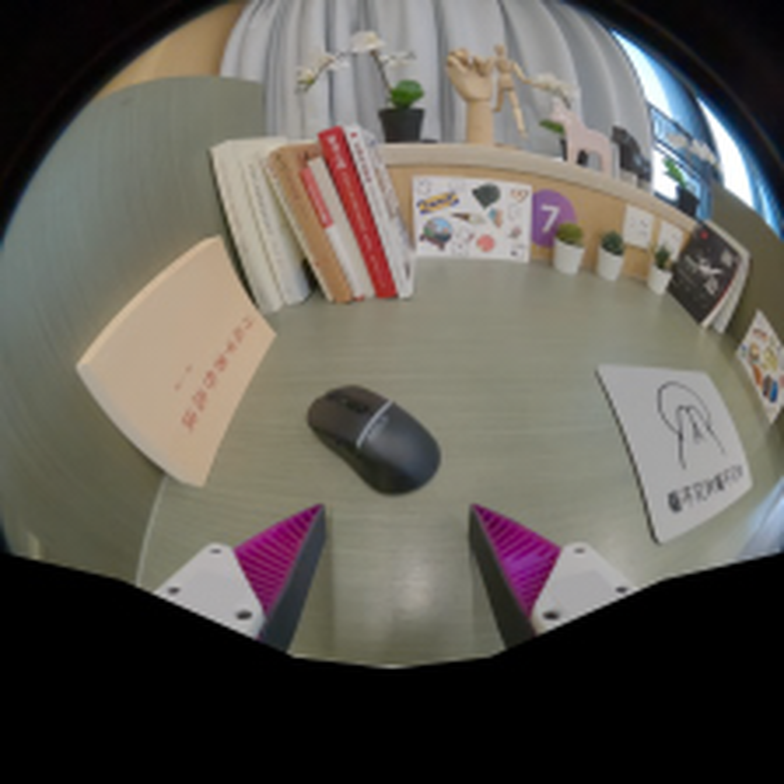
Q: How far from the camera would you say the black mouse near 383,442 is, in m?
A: 0.200 metres
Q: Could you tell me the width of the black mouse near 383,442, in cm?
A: 4.8 centimetres
